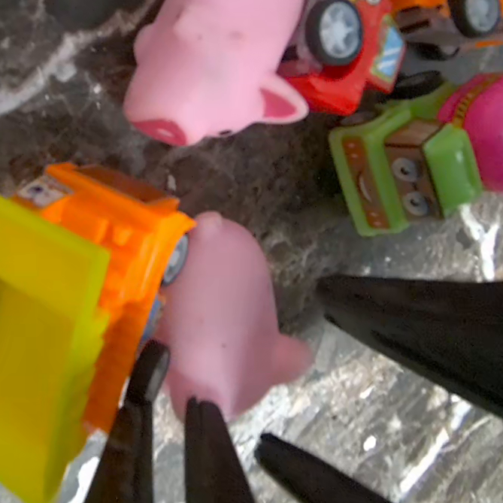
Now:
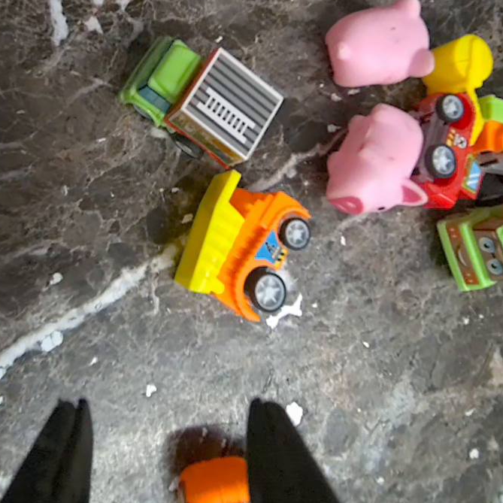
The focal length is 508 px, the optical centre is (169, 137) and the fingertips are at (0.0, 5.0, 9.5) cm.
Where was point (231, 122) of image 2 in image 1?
out of view
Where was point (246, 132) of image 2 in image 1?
out of view
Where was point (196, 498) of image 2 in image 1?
out of view
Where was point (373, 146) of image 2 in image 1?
[202, 11]
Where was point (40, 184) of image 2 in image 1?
out of view
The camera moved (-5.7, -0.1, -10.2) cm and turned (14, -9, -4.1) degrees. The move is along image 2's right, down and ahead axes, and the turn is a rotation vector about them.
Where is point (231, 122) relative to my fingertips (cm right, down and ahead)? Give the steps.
In image 1: out of view, so can't triangulate
Estimated depth ≈ 17.2 cm
Right of the camera = (x - centre x) × depth / focal length = (231 - 169) × 17.2 / 508 = 2.1 cm
Down from the camera = (y - centre y) × depth / focal length = (122 - 137) × 17.2 / 508 = -0.5 cm
Offset = (right, down, depth) - fingertips = (2.1, -0.5, 17.2) - (0.0, 5.0, 9.5) = (2.1, -5.5, 7.7) cm
Between the fingers? no
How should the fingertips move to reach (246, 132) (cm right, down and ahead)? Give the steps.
In image 1: out of view, so can't triangulate
Estimated depth ≈ 17.3 cm
Right of the camera = (x - centre x) × depth / focal length = (246 - 169) × 17.3 / 508 = 2.6 cm
Down from the camera = (y - centre y) × depth / focal length = (132 - 137) × 17.3 / 508 = -0.2 cm
Offset = (right, down, depth) - fingertips = (2.6, -0.2, 17.3) - (0.0, 5.0, 9.5) = (2.6, -5.2, 7.8) cm
Between the fingers? no
